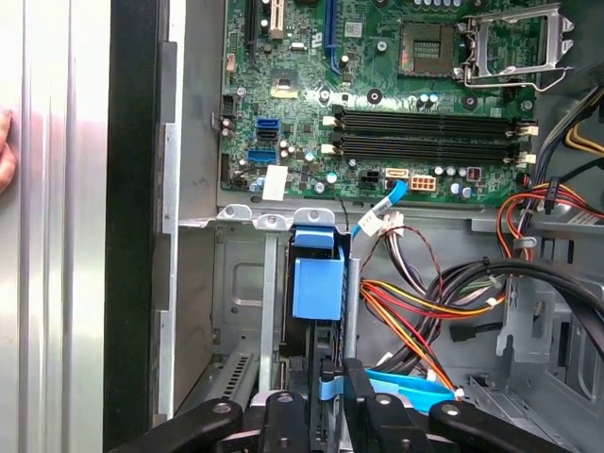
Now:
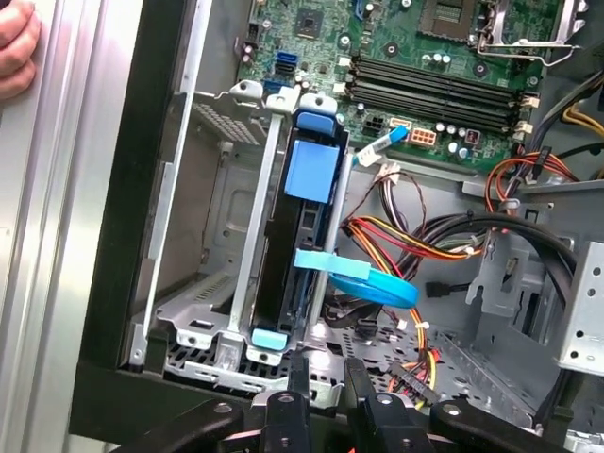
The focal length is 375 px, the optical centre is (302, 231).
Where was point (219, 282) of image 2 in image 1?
[237, 370]
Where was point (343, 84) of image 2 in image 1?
[330, 145]
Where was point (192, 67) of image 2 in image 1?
[172, 205]
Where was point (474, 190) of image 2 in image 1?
[484, 226]
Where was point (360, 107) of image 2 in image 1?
[352, 163]
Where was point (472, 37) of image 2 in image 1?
[456, 70]
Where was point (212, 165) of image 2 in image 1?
[208, 247]
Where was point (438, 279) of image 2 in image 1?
[461, 324]
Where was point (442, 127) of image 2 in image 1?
[440, 170]
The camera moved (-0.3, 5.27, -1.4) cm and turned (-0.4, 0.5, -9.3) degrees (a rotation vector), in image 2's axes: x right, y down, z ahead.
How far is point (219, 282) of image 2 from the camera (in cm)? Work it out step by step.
Same point in image 1: (237, 370)
Lens distortion: small
Corrected for the turn = (237, 370) rotated by (0.4, -0.5, 9.3) degrees = (212, 355)
Parallax in y = 355 − 282 = 73 px
Pixels from centre = 355 − 231 = 124 px
Depth = (focal length × move down − pixels from centre × move ahead) ÷ parallax = (375 × 5.27 − 124 × (-1.4)) ÷ 73 = (1976.25 − (-173.6)) ÷ 73 = 2149.85 ÷ 73 = 29.4 cm
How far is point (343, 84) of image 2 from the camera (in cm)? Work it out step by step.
Same point in image 1: (330, 145)
Lens distortion: small
Corrected for the turn = (330, 145) rotated by (0.4, -0.5, 9.3) degrees = (341, 148)
Parallax in y = 148 − 84 = 64 px
Pixels from centre = 148 − 231 = -83 px
Depth = (focal length × move down − pixels from centre × move ahead) ÷ parallax = (375 × 5.27 − (-83) × (-1.4)) ÷ 64 = (1976.25 − 116.2) ÷ 64 = 1860.05 ÷ 64 = 29.1 cm
